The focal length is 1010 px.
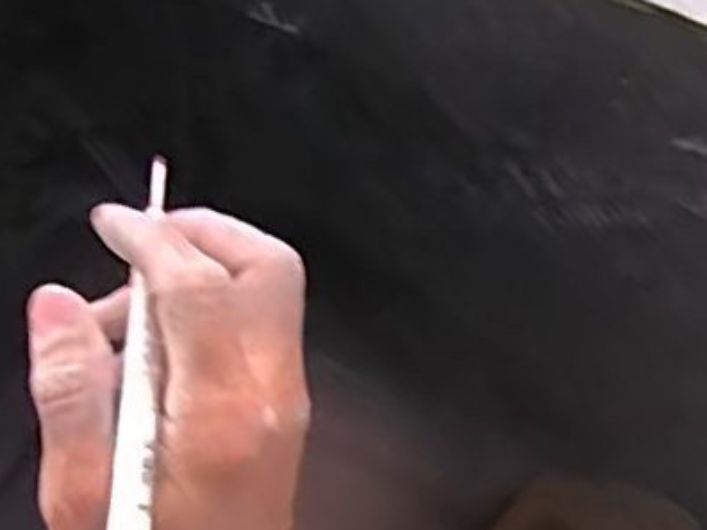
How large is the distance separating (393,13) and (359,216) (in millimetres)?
322

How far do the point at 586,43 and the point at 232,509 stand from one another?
36.3cm

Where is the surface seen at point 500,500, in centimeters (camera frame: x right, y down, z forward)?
(18.4, 29.7, 128.2)

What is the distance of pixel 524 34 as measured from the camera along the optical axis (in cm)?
55.7

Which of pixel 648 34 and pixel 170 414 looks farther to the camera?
pixel 648 34

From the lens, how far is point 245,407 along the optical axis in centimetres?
27.4

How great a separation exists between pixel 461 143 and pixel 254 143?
0.210m

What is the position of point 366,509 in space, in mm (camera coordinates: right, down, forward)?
(16, 307, 1266)

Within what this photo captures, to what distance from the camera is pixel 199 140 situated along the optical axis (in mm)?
889

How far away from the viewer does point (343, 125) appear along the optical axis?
0.770 meters

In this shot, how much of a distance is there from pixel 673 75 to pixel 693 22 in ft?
0.153

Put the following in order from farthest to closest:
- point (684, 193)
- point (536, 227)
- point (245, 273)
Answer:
point (536, 227) > point (684, 193) > point (245, 273)

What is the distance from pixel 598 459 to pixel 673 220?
492 mm

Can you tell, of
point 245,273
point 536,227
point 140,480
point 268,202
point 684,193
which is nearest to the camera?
point 140,480

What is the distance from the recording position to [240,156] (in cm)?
88.1

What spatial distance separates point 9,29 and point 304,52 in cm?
28.5

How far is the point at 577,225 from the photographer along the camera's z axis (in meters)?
0.753

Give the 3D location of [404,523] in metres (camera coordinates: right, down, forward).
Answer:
(0.064, 0.328, 1.281)

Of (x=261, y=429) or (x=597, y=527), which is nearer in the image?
(x=261, y=429)

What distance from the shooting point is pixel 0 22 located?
0.827 m

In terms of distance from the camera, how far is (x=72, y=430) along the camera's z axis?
0.275 metres

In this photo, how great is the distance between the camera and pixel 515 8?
548 mm

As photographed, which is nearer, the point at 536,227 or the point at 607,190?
the point at 607,190
